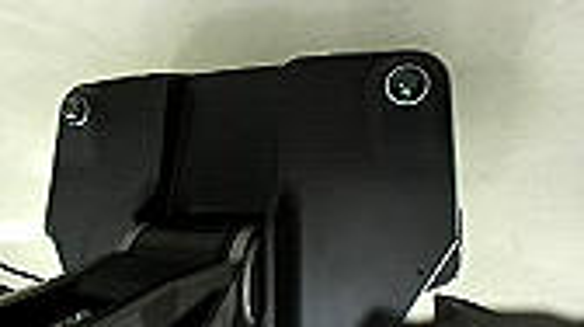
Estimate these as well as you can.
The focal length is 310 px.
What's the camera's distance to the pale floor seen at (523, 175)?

614mm

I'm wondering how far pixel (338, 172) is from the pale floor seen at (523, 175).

441mm

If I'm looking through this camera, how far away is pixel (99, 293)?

302mm

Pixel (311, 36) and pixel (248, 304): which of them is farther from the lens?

pixel (311, 36)

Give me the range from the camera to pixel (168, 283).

266mm

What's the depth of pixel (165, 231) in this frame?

386mm

